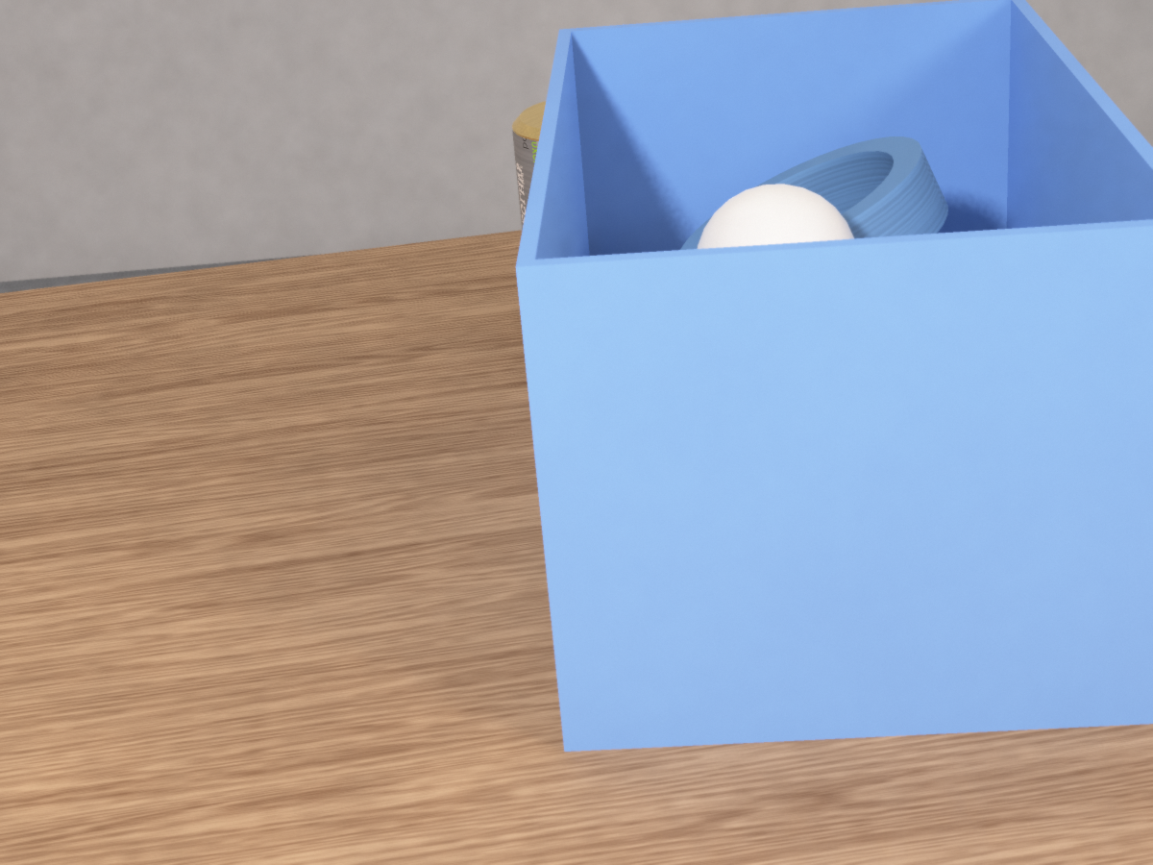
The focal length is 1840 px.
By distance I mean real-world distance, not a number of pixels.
measured distance the spot at pixel [538, 368] to the spot at pixel [837, 106]: 31.7 cm
measured distance the spot at pixel [1062, 29] to the spot at pixel [869, 0]: 32.5 cm
measured distance the spot at pixel [354, 545] to the spot at pixel [747, 378]: 25.4 cm
estimated depth of the spot at pixel [747, 378]: 54.8 cm
distance camera to the spot at pixel [869, 0]: 299.2 cm
